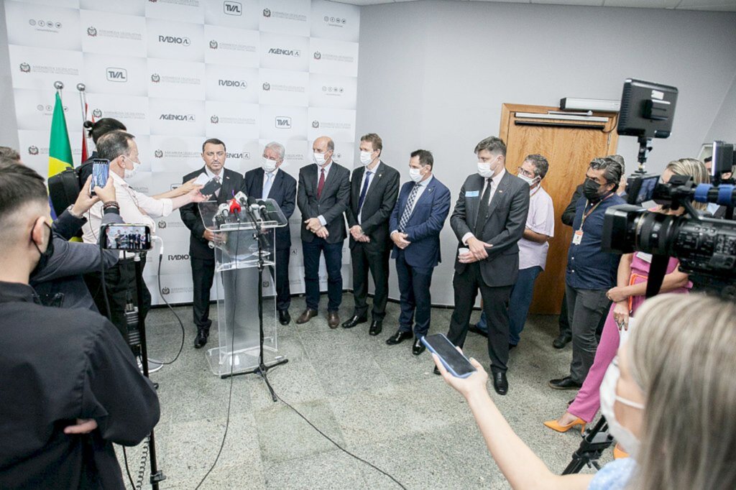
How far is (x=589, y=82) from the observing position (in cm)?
412

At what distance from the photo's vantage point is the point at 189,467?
84.3 inches

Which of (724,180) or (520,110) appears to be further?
(520,110)

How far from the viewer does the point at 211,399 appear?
2.74 m

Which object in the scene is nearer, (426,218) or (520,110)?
(426,218)

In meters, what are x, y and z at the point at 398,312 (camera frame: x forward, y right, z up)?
(4.34, 0.32, -0.71)

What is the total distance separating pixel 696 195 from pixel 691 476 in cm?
97

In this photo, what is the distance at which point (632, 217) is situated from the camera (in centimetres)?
134

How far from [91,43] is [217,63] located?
103 centimetres

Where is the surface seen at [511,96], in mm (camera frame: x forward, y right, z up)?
(4156, 1433, 1483)

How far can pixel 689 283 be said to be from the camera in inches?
81.4

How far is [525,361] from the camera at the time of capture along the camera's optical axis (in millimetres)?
3438

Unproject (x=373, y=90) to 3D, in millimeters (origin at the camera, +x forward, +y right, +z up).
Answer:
(4418, 57, 1646)

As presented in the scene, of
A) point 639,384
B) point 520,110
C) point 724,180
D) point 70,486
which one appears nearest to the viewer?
point 639,384

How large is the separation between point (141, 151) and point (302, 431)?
2999 mm

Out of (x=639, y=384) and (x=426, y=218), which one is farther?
(x=426, y=218)

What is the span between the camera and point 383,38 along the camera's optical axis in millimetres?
4293

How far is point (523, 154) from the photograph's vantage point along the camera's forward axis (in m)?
4.22

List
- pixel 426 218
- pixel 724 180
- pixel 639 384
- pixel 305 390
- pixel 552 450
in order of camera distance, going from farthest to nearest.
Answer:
1. pixel 426 218
2. pixel 305 390
3. pixel 552 450
4. pixel 724 180
5. pixel 639 384

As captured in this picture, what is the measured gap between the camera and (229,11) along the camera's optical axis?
393 centimetres

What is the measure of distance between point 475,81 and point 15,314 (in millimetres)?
4153

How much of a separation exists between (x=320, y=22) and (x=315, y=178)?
1679mm

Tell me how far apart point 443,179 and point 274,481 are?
3139 millimetres
